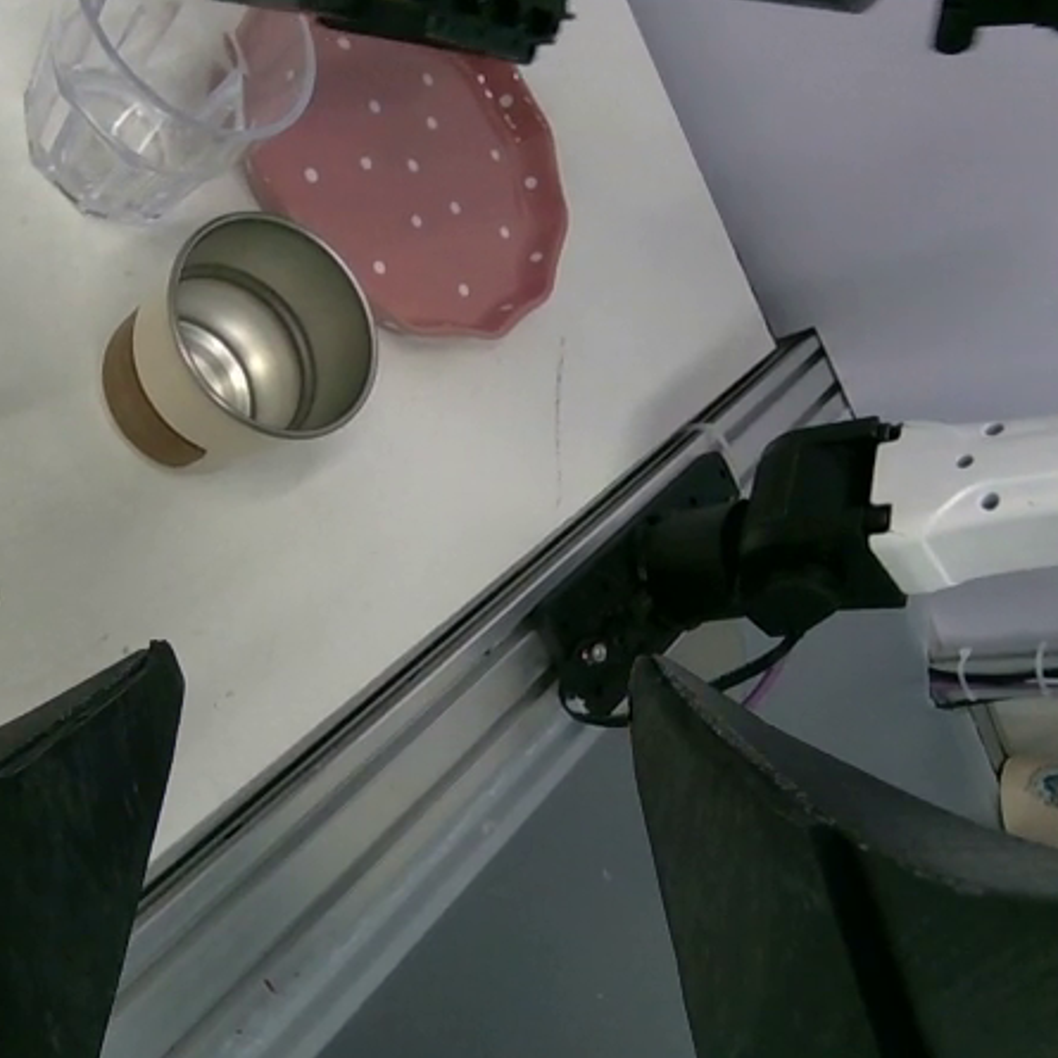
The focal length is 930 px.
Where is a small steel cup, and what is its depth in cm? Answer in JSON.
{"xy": [248, 357], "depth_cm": 37.6}
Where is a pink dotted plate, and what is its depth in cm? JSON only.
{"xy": [419, 162], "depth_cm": 46.0}
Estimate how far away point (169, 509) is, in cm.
36.3
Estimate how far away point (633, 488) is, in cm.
53.9
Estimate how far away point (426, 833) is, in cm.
41.5
